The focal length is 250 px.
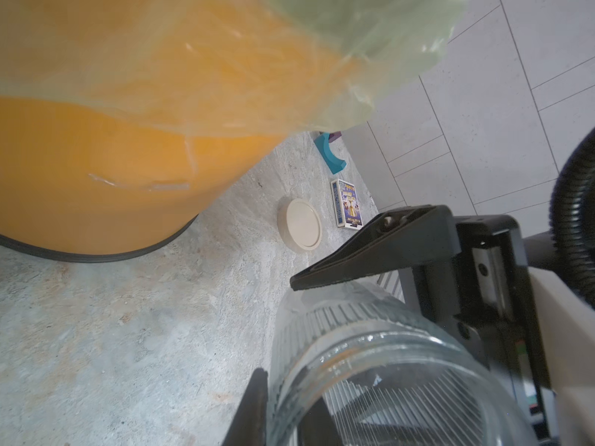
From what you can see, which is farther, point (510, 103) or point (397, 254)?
point (510, 103)

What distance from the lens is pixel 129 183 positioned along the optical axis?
0.322 feet

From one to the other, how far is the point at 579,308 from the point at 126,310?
28.1cm

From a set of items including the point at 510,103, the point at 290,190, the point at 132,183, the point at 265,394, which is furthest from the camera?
the point at 510,103

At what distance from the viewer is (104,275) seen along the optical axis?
0.205m

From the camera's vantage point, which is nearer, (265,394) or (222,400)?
(265,394)

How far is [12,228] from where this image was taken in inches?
5.41

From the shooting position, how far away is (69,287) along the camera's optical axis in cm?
18.7

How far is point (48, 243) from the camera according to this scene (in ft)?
0.520

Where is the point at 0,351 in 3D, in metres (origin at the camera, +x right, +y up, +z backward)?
(-0.202, -0.082, -0.154)

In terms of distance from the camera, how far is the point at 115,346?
19.7 cm

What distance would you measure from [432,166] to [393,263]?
0.547 meters

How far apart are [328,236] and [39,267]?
367 millimetres

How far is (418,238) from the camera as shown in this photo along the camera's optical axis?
0.117 meters

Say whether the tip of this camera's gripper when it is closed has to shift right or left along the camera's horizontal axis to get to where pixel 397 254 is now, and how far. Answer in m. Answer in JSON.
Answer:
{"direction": "right", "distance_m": 0.052}

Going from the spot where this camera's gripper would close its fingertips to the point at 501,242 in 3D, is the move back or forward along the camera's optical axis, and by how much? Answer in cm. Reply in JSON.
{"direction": "forward", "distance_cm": 2.5}

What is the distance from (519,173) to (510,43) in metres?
0.216

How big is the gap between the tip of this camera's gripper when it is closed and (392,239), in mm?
73

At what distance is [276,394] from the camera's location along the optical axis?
7.7 cm

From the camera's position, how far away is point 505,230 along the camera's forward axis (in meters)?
0.116

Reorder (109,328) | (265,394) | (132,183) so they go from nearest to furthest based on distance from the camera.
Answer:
1. (265,394)
2. (132,183)
3. (109,328)

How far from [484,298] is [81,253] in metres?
0.263

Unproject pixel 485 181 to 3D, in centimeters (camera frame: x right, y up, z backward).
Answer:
(39.2, 8.0, -55.0)

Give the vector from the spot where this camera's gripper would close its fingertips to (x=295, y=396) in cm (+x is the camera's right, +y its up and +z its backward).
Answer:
(0.5, 0.6, 2.0)

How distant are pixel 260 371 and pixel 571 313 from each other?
11.3cm

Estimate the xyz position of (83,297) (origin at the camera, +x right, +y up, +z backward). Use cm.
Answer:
(-17.5, -5.7, -19.2)

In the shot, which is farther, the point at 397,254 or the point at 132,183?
the point at 397,254
